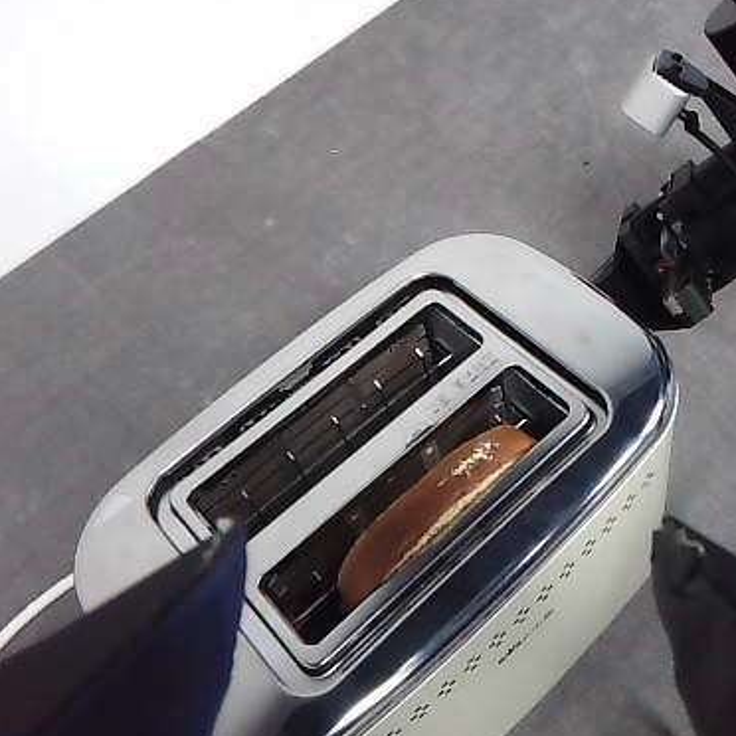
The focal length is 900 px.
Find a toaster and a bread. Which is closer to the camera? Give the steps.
Toaster: at (361, 709), depth ≈ 31.5 cm
Bread: at (461, 477), depth ≈ 36.2 cm
Compare the depths: 31.5 < 36.2
Answer: toaster
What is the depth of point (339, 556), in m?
0.368
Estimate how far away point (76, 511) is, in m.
0.598
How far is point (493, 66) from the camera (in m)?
0.786
